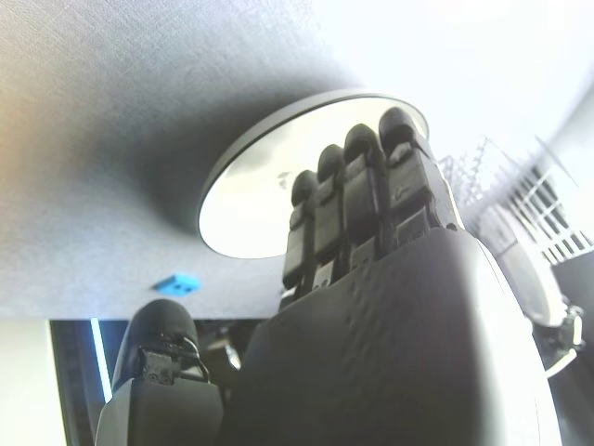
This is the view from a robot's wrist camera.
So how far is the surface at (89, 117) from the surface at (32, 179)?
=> ~2 in
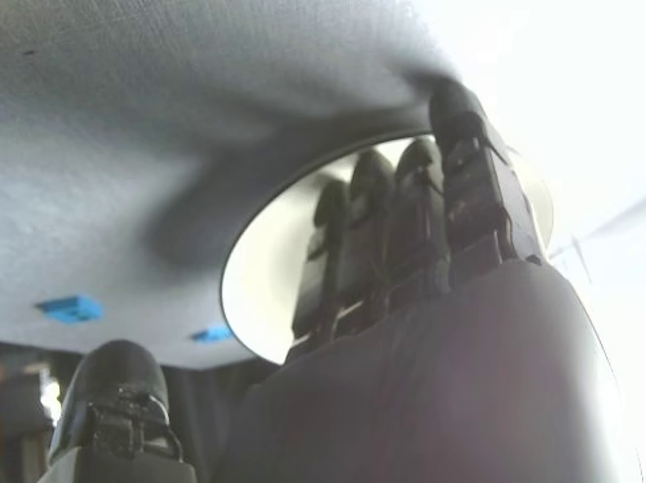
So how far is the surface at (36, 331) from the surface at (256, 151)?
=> ~11 in
